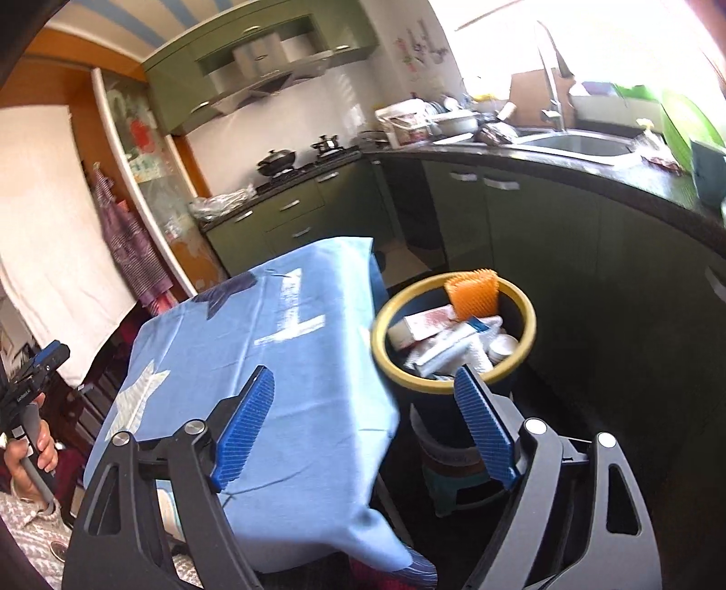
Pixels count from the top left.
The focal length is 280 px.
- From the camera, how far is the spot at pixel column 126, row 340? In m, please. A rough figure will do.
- 1.30 metres.
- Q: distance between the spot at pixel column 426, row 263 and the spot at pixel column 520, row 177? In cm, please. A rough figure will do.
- 111 centimetres.
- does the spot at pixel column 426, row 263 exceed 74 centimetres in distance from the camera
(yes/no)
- Yes.
